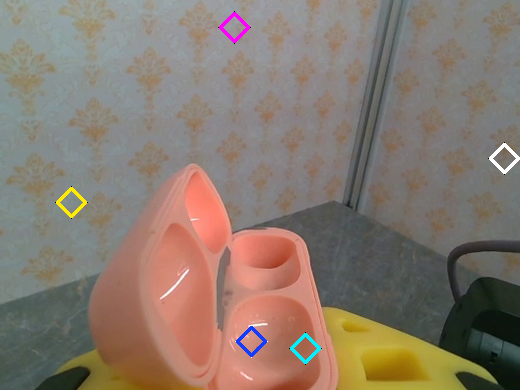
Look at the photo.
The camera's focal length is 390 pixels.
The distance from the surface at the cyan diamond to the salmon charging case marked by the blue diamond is 0.010 m.
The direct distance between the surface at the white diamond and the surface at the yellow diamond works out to 0.682 m.
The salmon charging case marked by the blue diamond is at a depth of 0.071 m.
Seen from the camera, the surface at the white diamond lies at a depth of 0.652 m.
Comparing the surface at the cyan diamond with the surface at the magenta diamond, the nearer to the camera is the surface at the cyan diamond.
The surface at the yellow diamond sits 0.498 m from the camera.
